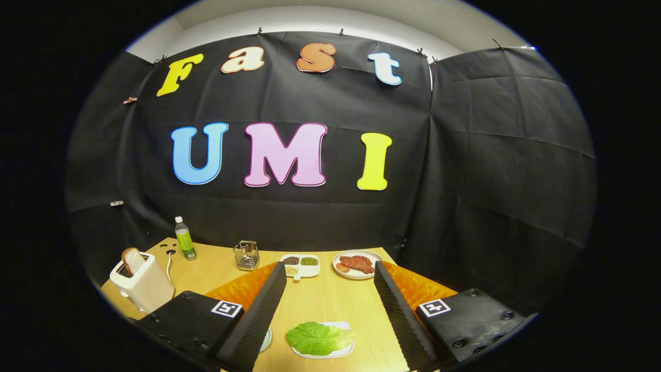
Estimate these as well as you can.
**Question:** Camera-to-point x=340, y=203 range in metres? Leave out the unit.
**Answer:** 0.831

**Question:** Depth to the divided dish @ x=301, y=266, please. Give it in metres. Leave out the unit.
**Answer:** 0.616

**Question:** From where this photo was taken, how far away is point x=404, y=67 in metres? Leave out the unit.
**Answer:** 0.817

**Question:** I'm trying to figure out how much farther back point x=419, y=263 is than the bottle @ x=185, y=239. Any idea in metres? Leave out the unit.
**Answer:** 0.354

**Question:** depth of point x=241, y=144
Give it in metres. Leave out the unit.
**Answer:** 0.719

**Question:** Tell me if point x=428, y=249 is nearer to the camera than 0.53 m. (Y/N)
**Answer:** N

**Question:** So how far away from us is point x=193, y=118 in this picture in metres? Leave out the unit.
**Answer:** 0.651

